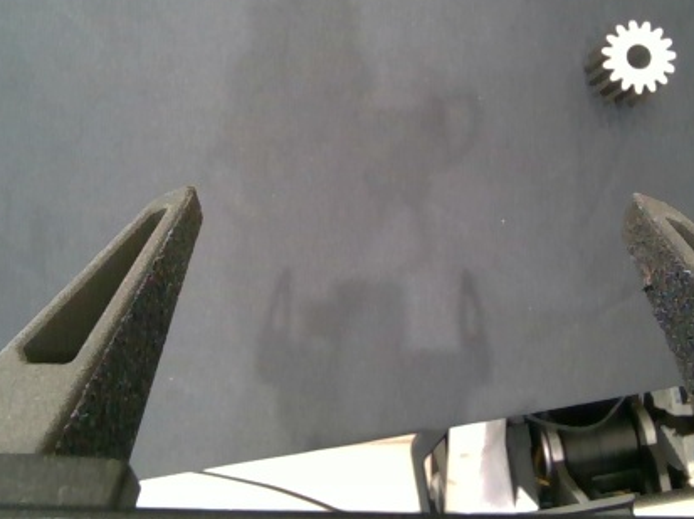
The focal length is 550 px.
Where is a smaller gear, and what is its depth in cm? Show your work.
Location: (629, 66)
Edge pixels: (606, 38), (656, 88)
Span in pixels = sqrt((656 - 606)**2 + (88 - 38)**2) = 71 px
Actual span ~ 4.1 cm
Distance from the camera = focal length * actual span / span in pixels = 550 * 4.1 / 71 = 31.8 cm
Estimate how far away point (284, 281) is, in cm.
32.4
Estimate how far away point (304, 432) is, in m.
0.318
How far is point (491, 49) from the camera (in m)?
0.338
